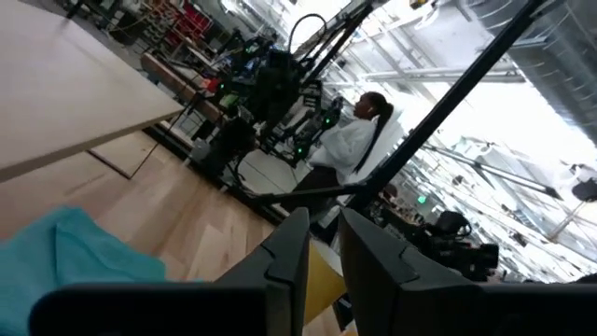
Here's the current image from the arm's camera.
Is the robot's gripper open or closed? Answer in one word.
Closed
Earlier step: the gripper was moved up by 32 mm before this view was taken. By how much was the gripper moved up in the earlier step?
The gripper was moved up by 32 mm.
Ranking the person at (350, 140) and the spot at (364, 292) by distance from the camera, which comes out farther?
The person at (350, 140).
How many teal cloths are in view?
There is one teal cloth in view.
Camera-to-spot at (145, 246) range?
0.4m.
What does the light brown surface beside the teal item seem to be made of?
It seems to be made of wood.
At what distance from the camera does the spot at (557, 161) appear?
3.4m.
Depth check: is the spot at (566, 112) in front of the spot at (448, 31) from the camera's point of view? (Y/N)
Y.
